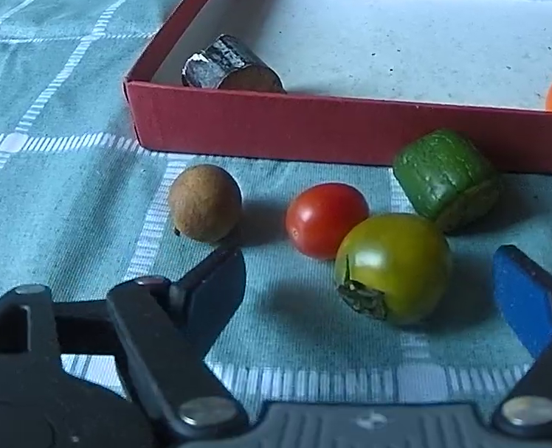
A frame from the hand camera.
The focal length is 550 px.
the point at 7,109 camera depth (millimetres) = 260
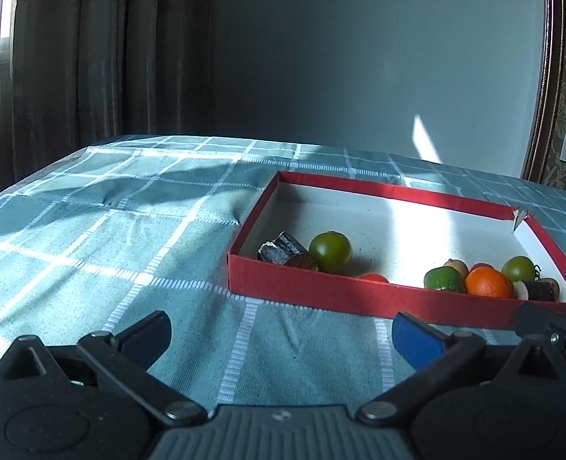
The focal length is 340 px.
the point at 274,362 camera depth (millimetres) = 185
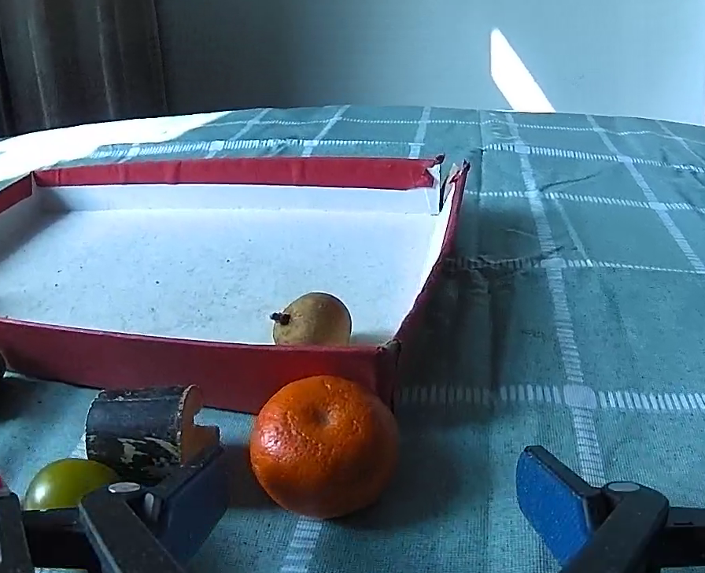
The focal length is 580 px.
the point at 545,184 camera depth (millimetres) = 398
